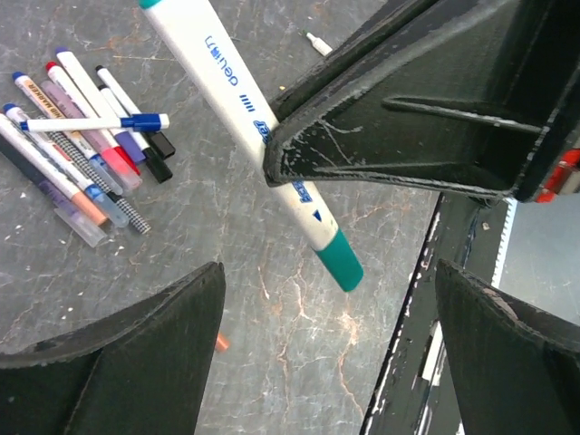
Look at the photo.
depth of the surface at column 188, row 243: 37.8 cm.
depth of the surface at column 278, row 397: 37.0 cm.
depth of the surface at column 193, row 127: 40.9 cm.
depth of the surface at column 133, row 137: 37.6 cm.
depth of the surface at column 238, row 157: 41.8 cm.
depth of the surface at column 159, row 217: 37.5 cm.
